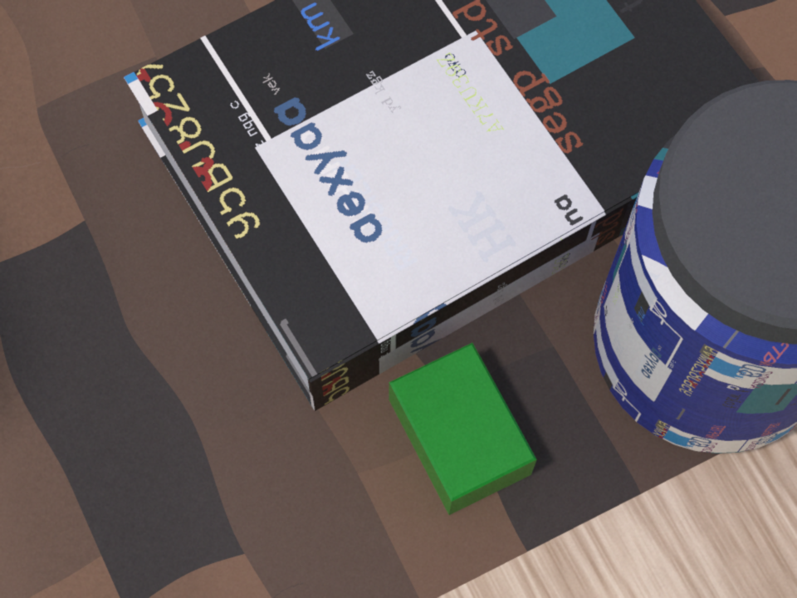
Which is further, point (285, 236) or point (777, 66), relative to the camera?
point (777, 66)

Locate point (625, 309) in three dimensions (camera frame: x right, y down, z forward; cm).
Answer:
(6.7, 0.3, 44.2)

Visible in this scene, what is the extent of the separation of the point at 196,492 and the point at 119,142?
0.428 ft

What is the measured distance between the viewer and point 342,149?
49.4 cm

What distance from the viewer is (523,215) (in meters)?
0.486

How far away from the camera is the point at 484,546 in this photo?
18.88 inches

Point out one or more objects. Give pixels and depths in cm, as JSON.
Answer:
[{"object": "book", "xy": [419, 155], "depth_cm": 49.3}]

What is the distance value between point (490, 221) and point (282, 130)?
7.5 cm

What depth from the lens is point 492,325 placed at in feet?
1.661

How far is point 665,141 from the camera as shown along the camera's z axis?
1.627ft

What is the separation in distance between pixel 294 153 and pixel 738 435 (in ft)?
0.554

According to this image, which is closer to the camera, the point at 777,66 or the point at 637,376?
the point at 637,376

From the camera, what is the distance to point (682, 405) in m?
0.452

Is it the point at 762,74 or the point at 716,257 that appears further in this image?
the point at 762,74

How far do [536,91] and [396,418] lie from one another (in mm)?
119

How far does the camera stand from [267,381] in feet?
1.636

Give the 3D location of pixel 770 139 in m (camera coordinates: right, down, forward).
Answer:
(0.099, -0.043, 0.401)

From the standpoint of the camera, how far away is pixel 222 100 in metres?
0.500
